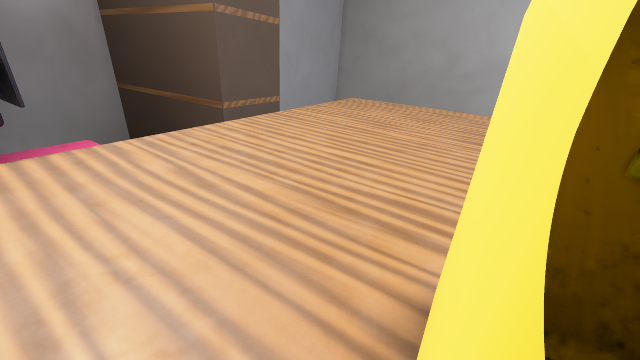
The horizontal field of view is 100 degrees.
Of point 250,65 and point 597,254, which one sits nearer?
point 597,254

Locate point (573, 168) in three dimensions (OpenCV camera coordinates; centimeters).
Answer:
(14.9, -0.7, 15.7)

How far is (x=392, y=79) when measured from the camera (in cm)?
306.5

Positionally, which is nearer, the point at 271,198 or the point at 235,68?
the point at 271,198

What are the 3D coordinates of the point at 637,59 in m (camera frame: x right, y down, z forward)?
(0.156, -0.059, 0.131)

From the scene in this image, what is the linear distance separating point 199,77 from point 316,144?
0.702 meters

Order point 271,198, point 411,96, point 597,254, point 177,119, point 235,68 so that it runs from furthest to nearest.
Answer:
1. point 411,96
2. point 177,119
3. point 235,68
4. point 271,198
5. point 597,254

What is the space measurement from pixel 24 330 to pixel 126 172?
0.280m

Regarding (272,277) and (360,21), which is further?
(360,21)

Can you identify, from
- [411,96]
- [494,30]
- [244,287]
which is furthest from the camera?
[411,96]

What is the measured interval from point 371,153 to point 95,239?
0.471m

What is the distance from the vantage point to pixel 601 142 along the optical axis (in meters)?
0.148

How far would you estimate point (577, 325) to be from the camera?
0.183 meters

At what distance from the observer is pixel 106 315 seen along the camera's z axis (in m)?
0.194

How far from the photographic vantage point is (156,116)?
1.288 m

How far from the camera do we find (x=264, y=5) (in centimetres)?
106.6

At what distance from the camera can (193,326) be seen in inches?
7.50

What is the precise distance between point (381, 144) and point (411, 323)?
0.489 metres

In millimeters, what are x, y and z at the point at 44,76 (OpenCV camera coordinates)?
(-1225, -460, 1191)

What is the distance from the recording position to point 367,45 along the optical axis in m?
3.088

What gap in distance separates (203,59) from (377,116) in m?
0.679

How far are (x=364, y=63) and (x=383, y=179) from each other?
3.079 m

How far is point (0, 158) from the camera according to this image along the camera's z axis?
0.729 m
